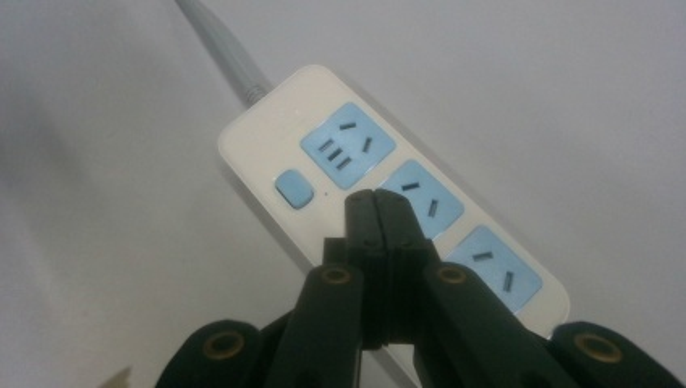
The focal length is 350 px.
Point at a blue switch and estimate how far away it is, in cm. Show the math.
Pixel: (293, 189)
Edge pixels: (284, 198), (304, 177)
Apparent span = sqrt((304 - 284)^2 + (198 - 177)^2) = 29 px
Physical span: about 1.3 cm
Depth = focal length * physical span / apparent span = 350 * 1.3 / 29 = 15.7 cm
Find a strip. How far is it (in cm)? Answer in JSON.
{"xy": [262, 133], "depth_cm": 17.3}
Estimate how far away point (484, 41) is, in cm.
21.2
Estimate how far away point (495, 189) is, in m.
0.185
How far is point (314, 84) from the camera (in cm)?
17.9
